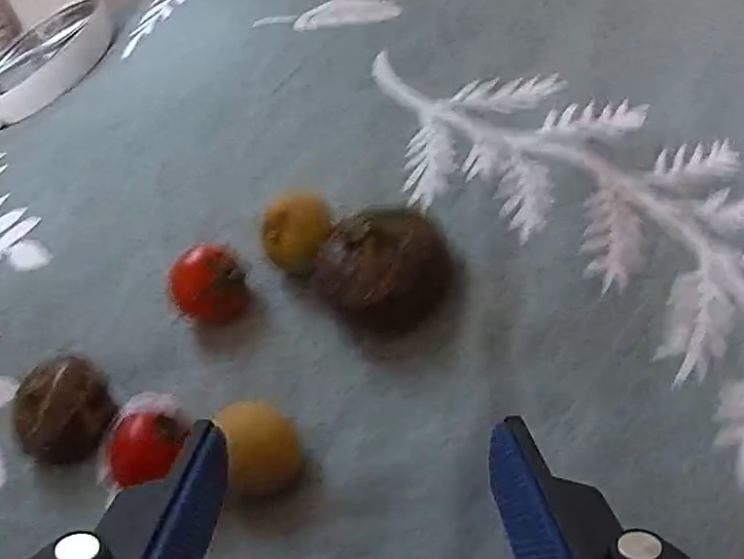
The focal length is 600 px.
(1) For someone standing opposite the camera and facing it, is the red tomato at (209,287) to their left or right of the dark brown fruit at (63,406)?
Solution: left
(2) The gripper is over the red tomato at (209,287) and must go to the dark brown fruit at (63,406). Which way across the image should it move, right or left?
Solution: left
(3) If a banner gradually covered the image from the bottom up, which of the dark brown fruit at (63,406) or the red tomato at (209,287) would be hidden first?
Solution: the dark brown fruit
